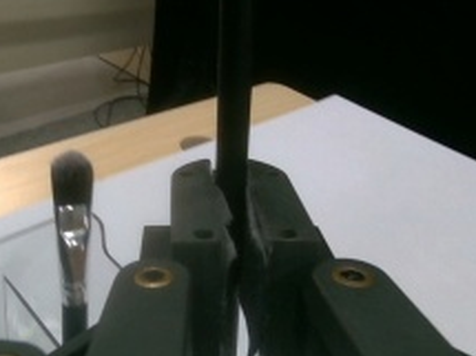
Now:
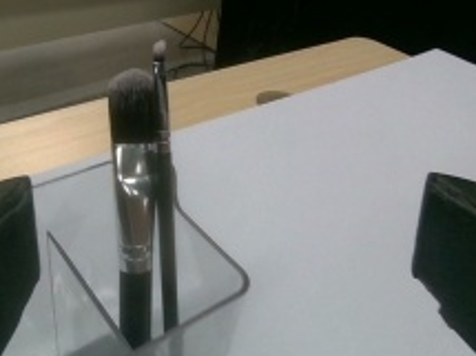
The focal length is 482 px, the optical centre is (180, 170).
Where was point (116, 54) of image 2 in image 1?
[51, 88]
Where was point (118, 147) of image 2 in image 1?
[59, 207]
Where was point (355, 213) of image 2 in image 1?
hidden
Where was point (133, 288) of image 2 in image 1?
[73, 319]
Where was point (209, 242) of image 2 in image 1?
hidden
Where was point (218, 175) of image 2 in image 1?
[145, 217]
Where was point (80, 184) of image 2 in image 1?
[30, 239]
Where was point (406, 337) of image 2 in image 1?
hidden
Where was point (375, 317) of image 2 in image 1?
hidden
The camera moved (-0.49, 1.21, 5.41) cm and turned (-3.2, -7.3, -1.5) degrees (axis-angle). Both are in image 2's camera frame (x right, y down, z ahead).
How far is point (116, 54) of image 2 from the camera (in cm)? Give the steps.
In image 1: (51, 88)
Lens distortion: small
Without the rotation = (51, 88) rotated by (3.2, 7.3, 1.5) degrees = (116, 60)
Parallax in y = 60 - 54 = 6 px, too small to triangulate
Estimated depth ≈ 195.7 cm
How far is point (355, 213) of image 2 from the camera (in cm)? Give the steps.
In image 1: hidden, so can't triangulate
Estimated depth ≈ 31.8 cm
